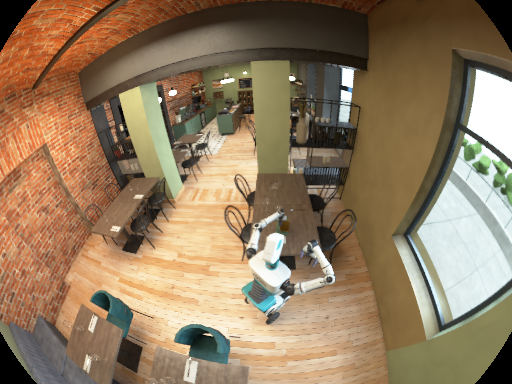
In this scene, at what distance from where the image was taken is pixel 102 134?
2.91 m

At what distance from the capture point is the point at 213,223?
3.19 meters

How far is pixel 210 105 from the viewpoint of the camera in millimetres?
9089

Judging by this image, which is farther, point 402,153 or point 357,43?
point 357,43

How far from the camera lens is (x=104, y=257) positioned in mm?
2452

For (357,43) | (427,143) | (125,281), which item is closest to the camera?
(427,143)

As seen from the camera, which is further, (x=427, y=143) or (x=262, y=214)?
(x=262, y=214)

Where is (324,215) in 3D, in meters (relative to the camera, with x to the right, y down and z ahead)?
(1.312, 0.450, 3.172)

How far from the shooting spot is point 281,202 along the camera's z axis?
242.9 cm

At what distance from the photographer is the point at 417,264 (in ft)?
4.28

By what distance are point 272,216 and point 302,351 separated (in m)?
1.71

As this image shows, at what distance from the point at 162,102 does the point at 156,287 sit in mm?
6092

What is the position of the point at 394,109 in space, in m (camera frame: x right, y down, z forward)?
(1.668, -0.993, 1.485)

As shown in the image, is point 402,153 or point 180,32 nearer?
point 402,153

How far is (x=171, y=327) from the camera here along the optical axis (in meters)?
1.66

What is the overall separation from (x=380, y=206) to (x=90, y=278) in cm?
515.0

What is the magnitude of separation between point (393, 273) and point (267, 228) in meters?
1.73

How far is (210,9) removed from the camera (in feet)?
4.71

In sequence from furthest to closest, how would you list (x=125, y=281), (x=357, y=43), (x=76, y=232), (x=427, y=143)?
1. (x=76, y=232)
2. (x=125, y=281)
3. (x=357, y=43)
4. (x=427, y=143)

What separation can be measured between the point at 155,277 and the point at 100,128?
11.774 ft

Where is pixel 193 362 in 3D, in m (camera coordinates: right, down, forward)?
(-0.512, 1.396, 0.885)

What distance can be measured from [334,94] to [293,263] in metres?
4.93

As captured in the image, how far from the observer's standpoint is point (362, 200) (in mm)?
2544
